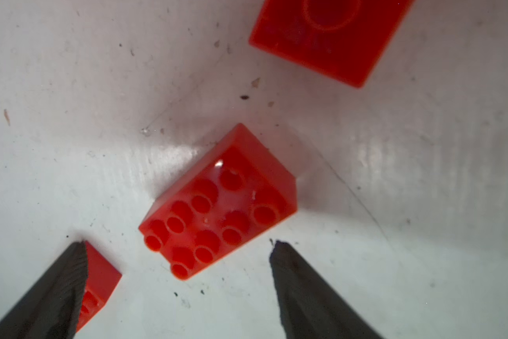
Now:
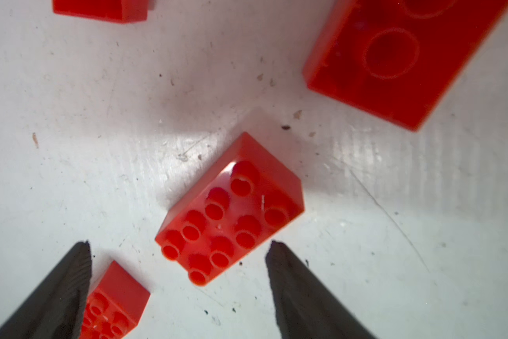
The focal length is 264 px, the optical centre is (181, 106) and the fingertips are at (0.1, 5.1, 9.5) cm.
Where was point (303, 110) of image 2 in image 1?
[261, 77]
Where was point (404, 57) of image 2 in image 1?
[346, 5]
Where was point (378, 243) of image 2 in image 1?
[342, 221]
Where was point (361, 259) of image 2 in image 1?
[325, 237]
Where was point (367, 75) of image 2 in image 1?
[310, 28]
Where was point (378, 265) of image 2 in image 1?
[342, 244]
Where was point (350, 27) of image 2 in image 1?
out of view
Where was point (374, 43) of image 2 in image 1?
out of view
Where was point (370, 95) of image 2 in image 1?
[316, 51]
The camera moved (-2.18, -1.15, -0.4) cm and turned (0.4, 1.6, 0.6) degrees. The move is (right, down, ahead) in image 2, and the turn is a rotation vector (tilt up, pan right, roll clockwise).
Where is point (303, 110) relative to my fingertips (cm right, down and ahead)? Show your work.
In image 1: (261, 77)
Lens distortion: small
Corrected for the turn = (261, 77) rotated by (-0.4, -1.6, -0.6) degrees = (253, 78)
Shift in x = 253 - 303 = -50 px
Pixels from centre = 253 - 181 = 72 px
Depth = (focal length * move right - pixels from centre * move ahead) / shift = (264 * (-2.18) - 72 * (-0.4)) / (-50) = (-575.52 - (-28.8)) / (-50) = -546.72 / (-50) = 10.9 cm
Right of the camera = (x - centre x) * depth / focal length = (303 - 181) * 10.9 / 264 = 5.0 cm
Down from the camera = (y - centre y) * depth / focal length = (110 - 106) * 10.9 / 264 = 0.2 cm
Offset = (right, down, depth) - fingertips = (5.0, 0.2, 10.9) - (0.1, 5.1, 9.5) = (4.9, -4.9, 1.4) cm
Would the fingertips close on that exact spot? no
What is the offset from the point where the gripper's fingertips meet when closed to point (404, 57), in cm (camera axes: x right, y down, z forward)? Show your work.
In image 1: (346, 5)
Lens distortion: small
Corrected for the turn = (346, 5) rotated by (-0.4, -1.6, -0.6) degrees = (334, 7)
Shift in x = 334 - 404 = -70 px
Pixels from centre = 334 - 181 = 153 px
Depth = (focal length * move right - pixels from centre * move ahead) / shift = (264 * (-2.18) - 153 * (-0.4)) / (-70) = (-575.52 - (-61.2)) / (-70) = -514.32 / (-70) = 7.3 cm
Right of the camera = (x - centre x) * depth / focal length = (404 - 181) * 7.3 / 264 = 6.2 cm
Down from the camera = (y - centre y) * depth / focal length = (57 - 106) * 7.3 / 264 = -1.4 cm
Offset = (right, down, depth) - fingertips = (6.2, -1.4, 7.3) - (0.1, 5.1, 9.5) = (6.1, -6.5, -2.2) cm
Would the fingertips close on that exact spot? no
